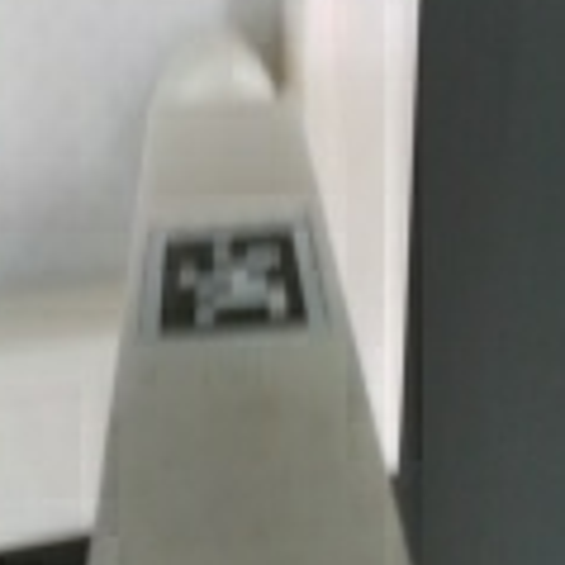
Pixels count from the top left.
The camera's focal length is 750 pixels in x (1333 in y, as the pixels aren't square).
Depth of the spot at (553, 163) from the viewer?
It's about 8.8 inches away.
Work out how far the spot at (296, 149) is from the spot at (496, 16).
About 3.7 inches.
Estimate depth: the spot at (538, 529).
The camera is 9.7 inches from the spot at (538, 529).
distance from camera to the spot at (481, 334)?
Roughly 9.0 inches from the viewpoint.
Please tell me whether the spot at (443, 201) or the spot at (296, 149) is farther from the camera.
Farther: the spot at (443, 201)
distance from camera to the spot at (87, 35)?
That's 7.3 inches.
